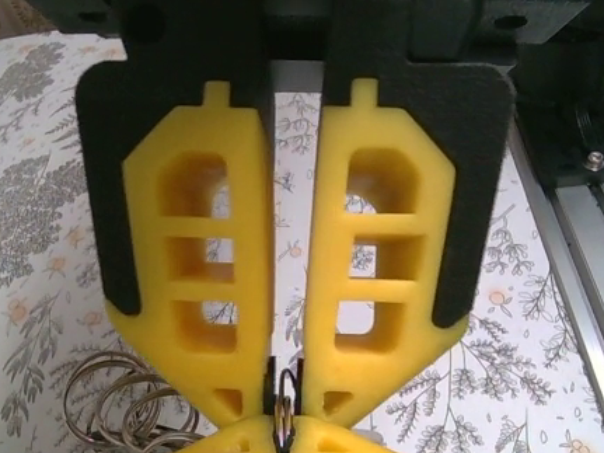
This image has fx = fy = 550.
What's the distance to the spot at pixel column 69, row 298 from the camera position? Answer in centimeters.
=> 38.9 centimeters
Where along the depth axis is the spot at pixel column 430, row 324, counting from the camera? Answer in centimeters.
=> 8.7 centimeters
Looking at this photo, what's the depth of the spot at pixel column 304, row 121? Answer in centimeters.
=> 48.4 centimeters
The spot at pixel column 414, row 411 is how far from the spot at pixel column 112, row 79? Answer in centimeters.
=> 27.0 centimeters
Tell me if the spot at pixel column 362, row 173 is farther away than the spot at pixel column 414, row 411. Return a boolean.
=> False
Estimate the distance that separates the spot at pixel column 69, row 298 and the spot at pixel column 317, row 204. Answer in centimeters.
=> 35.7 centimeters
